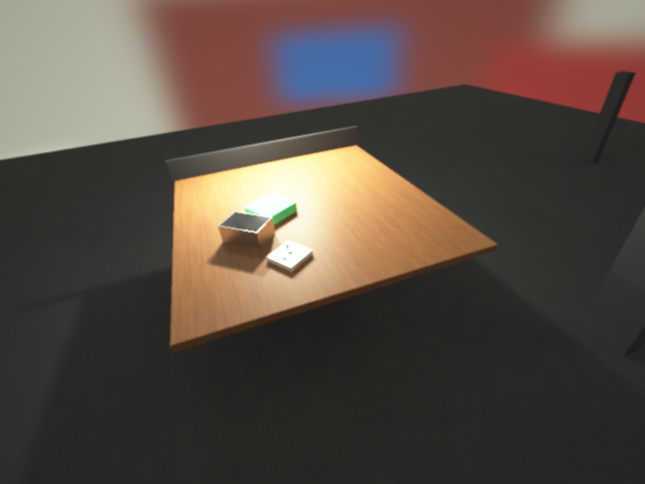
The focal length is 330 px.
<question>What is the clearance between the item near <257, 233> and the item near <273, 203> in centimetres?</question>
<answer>3 centimetres</answer>
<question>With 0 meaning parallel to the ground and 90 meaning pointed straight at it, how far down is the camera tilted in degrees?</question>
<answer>35 deg</answer>
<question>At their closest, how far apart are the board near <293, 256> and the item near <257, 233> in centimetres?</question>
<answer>7 centimetres</answer>
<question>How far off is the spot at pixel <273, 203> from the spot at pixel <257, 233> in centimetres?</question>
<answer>27 centimetres</answer>
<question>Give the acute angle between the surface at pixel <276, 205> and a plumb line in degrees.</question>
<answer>90 deg</answer>
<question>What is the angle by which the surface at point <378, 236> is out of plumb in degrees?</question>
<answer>90 deg</answer>
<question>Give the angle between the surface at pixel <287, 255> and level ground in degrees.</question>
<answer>1 deg</answer>
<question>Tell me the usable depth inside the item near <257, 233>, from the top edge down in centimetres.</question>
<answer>7 centimetres</answer>
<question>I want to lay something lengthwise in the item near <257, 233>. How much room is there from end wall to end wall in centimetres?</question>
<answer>16 centimetres</answer>
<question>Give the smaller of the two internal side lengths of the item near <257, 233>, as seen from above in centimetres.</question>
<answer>11 centimetres</answer>
